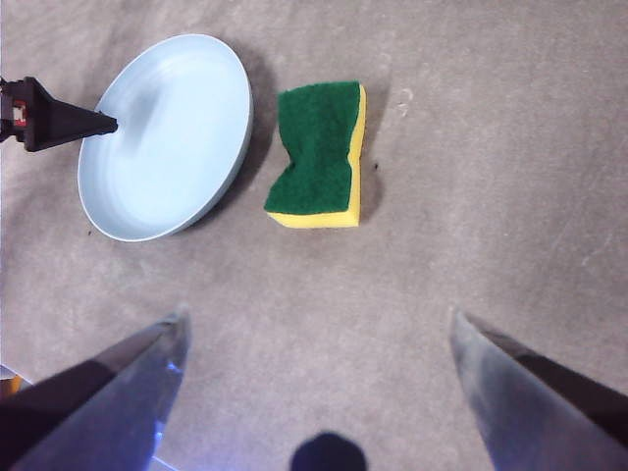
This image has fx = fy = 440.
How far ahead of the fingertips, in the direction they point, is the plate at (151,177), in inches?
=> approximately 11.8 in
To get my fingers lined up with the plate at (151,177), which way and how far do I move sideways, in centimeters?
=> 16.1 cm to the left
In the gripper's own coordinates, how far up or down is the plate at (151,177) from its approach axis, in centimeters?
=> 3.0 cm down
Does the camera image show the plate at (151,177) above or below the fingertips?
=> above
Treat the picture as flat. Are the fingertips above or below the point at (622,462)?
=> above
